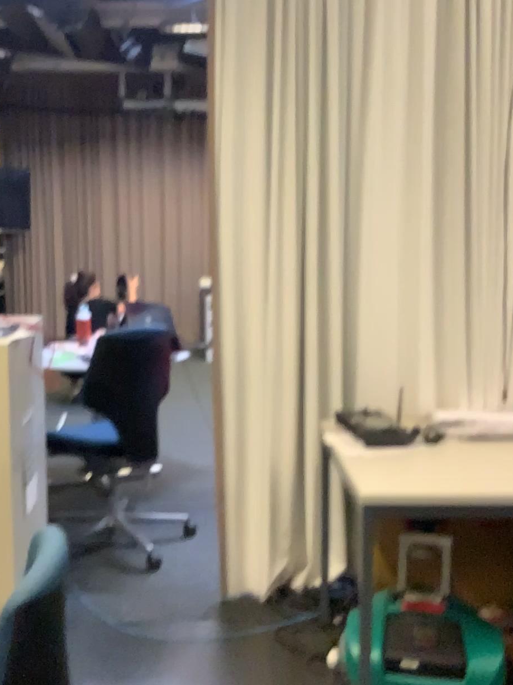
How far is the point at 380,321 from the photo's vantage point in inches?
133

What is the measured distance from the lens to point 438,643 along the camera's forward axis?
2.64 meters

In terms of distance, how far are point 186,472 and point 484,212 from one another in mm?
2340

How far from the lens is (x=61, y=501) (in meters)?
4.44

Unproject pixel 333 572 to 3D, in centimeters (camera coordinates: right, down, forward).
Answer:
(29, 87, 347)

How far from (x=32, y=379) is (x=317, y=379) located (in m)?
1.08

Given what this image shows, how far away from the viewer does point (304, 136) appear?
10.6ft

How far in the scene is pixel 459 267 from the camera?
3318 millimetres

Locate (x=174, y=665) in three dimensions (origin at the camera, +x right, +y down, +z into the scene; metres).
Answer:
(-0.27, 1.05, 2.95)

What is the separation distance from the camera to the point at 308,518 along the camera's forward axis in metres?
3.42

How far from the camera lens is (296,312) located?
10.8ft

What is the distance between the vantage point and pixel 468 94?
3.20m

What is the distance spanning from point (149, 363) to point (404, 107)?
1472 millimetres

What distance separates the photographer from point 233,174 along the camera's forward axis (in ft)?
10.5

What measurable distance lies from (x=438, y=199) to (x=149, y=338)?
1.32 m

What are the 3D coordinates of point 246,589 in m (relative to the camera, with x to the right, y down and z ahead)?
(-0.04, 0.93, 3.42)
